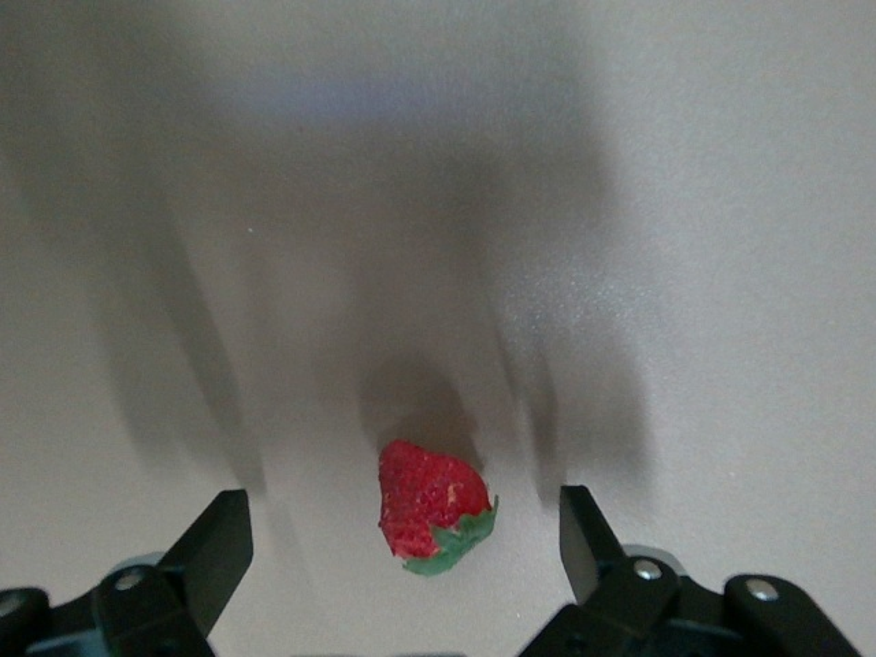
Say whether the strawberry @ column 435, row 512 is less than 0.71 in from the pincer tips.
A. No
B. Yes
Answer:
A
